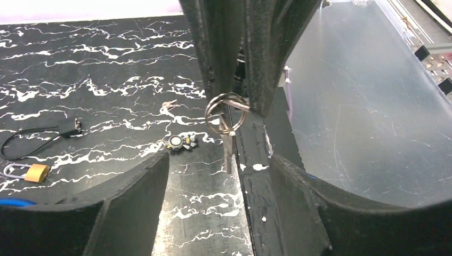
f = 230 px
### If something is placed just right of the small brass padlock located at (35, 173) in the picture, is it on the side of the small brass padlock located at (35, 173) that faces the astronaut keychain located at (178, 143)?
yes

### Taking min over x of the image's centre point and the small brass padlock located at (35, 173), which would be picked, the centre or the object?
the object

